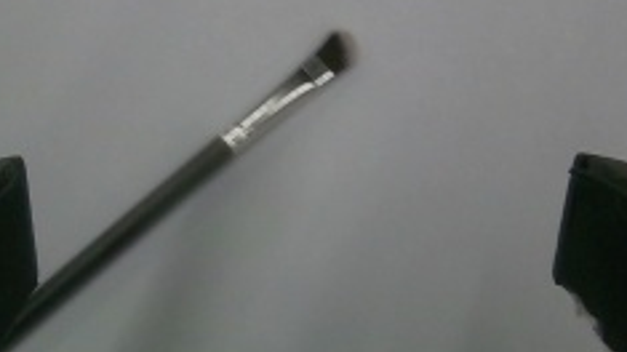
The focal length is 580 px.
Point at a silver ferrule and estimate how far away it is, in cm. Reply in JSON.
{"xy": [310, 76], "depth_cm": 18.3}
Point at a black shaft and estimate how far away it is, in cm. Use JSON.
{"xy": [137, 220], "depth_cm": 17.0}
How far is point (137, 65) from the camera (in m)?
0.184
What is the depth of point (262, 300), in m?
0.165
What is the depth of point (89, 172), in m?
0.174
